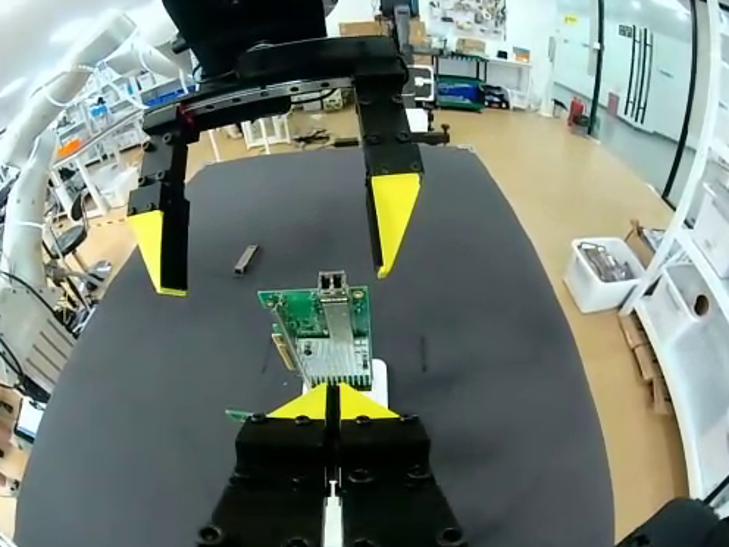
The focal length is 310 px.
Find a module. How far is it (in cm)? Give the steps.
Position in the image: (321, 322)
Opposite edges: (272, 333), (369, 329)
Size in pixels = √((369 - 272)² + (333 - 329)²) = 97 px
True size ≈ 6.4 cm
Depth = focal length × true size / size in pixels = 310 × 6.4 / 97 = 20.5 cm
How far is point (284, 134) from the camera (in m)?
2.842
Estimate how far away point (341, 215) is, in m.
0.483
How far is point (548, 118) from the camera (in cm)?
311.8
